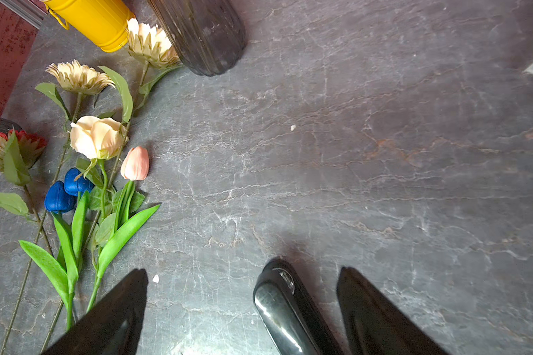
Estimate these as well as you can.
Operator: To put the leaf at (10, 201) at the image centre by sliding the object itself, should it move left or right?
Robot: right
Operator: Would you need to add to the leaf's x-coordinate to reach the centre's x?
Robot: yes
